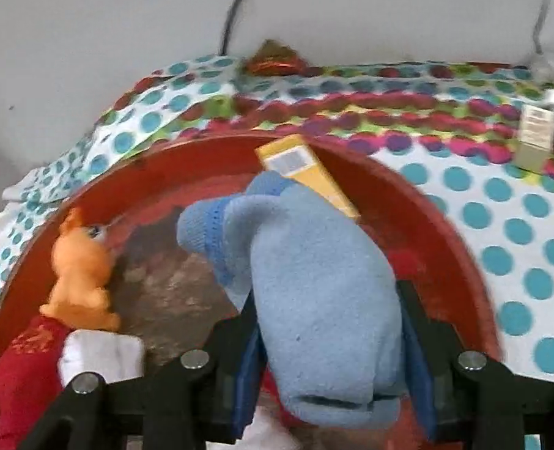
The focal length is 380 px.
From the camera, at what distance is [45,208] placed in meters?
0.558

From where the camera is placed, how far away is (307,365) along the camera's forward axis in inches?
3.44

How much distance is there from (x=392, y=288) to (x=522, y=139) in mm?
234

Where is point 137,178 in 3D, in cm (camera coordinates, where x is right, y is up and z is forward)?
(-11.7, 3.6, 29.6)

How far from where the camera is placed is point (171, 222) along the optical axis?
292 millimetres

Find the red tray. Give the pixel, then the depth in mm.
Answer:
(437, 249), 205 mm

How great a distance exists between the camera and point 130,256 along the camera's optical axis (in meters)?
0.278

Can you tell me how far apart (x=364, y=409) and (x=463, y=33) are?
41.1cm

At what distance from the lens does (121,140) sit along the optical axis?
35.6 cm

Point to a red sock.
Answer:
(27, 365)

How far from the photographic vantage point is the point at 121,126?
14.24 inches

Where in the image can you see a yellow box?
[302, 172]

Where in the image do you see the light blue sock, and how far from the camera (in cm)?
(321, 291), 9.6 cm

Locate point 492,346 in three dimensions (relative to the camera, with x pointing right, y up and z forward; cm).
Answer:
(10.1, -6.2, 15.3)

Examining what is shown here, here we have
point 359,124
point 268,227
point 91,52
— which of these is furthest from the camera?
point 91,52

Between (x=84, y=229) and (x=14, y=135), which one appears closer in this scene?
(x=84, y=229)

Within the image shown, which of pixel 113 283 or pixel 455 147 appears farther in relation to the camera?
pixel 455 147

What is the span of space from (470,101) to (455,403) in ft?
1.138

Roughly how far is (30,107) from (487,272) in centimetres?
69.7

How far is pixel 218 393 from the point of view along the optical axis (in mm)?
76

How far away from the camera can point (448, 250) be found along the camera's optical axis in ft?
0.642
